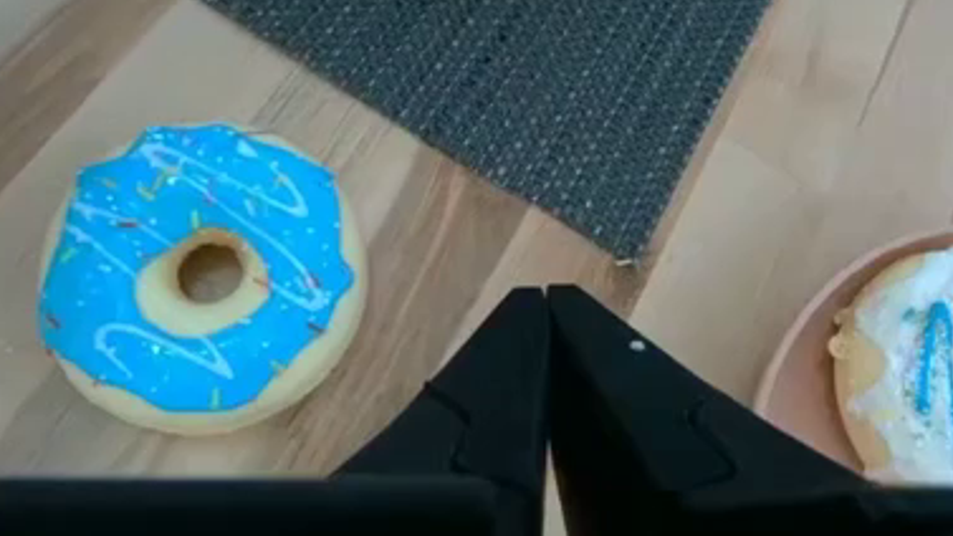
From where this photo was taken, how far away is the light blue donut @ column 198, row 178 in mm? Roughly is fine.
219 millimeters

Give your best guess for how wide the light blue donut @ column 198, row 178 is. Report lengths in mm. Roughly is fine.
73 millimeters

